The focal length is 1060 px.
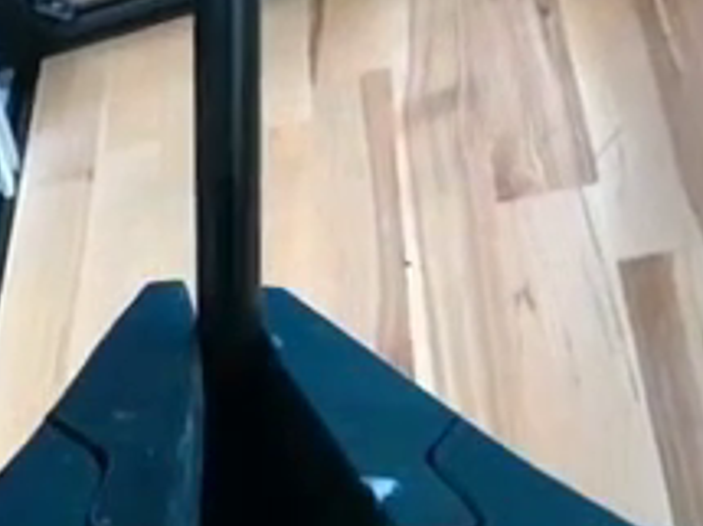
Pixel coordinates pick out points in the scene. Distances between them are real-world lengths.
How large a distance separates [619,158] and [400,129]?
9.4 cm

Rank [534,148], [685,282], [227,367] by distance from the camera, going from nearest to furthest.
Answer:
[227,367] → [685,282] → [534,148]

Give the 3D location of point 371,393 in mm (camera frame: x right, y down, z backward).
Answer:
(1, 10, -82)

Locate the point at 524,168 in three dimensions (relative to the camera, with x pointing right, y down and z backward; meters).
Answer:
(0.070, -0.041, -0.468)

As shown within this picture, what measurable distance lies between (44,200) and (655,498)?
0.313m

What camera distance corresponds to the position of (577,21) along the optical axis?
19.45 inches

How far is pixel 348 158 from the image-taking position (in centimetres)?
49.4

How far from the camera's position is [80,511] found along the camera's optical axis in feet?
0.204

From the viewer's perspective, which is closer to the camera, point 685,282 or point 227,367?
point 227,367

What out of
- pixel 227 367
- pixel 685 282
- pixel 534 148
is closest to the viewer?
pixel 227 367

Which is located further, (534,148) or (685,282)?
(534,148)

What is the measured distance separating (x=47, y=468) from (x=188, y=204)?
1.462 ft

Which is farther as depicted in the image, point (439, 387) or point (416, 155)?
point (416, 155)

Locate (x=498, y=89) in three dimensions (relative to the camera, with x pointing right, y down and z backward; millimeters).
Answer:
(63, -78, -489)

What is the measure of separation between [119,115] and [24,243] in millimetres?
84

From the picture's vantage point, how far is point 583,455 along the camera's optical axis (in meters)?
0.409

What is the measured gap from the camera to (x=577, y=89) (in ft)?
1.567

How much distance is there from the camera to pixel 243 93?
0.288 ft

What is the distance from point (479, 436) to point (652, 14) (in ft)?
1.447

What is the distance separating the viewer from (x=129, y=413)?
7.5 cm

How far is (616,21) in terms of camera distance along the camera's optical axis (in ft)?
1.601

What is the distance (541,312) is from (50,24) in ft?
1.040

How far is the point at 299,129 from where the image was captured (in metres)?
0.509
